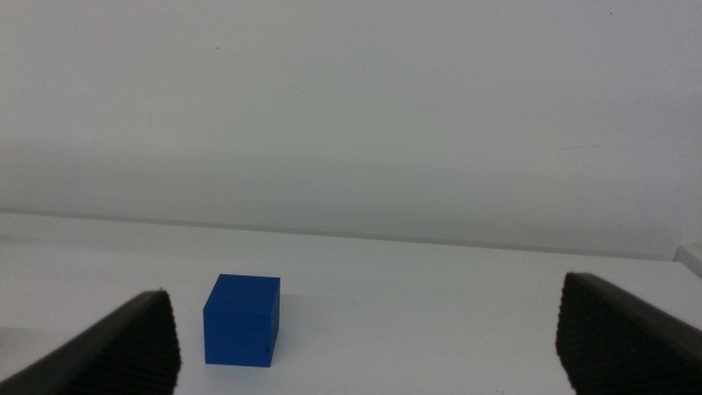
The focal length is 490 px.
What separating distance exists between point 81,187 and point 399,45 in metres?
0.44

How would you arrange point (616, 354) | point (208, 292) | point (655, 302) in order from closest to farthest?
point (616, 354), point (208, 292), point (655, 302)

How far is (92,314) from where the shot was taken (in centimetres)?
42.8

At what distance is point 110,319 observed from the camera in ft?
0.33

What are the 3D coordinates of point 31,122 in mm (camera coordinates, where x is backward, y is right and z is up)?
(-607, -381, 95)

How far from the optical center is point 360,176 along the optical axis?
0.64 m

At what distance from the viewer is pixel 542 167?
63.4cm

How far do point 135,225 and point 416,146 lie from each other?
1.172 feet

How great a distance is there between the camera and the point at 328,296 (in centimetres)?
48.8

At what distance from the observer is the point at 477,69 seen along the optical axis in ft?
1.92

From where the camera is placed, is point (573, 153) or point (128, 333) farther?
point (573, 153)

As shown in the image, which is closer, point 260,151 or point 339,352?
point 339,352

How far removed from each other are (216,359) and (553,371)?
0.907ft

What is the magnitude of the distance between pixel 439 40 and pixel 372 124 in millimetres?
124

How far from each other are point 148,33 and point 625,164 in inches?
23.66

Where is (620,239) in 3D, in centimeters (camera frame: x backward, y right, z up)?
(-67.3, 37.4, -5.4)

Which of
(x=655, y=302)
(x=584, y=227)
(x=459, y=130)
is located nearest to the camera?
(x=655, y=302)

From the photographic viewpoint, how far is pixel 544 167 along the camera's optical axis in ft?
2.08

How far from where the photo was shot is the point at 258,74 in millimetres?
586

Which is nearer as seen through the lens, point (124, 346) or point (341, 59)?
point (124, 346)

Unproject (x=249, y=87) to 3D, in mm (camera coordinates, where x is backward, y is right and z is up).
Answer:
(-592, -112, 135)

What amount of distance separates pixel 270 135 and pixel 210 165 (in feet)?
0.29

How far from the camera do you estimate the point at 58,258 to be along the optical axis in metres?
0.51
